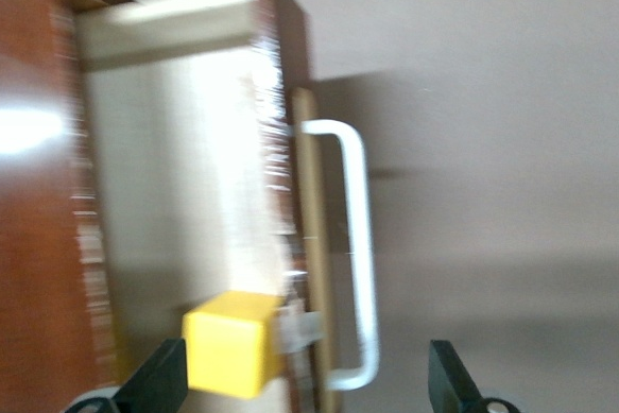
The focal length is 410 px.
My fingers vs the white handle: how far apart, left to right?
3.1 centimeters to the right
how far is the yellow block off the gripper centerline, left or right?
5.5 centimeters to the left
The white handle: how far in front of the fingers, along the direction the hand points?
~8.8 centimeters
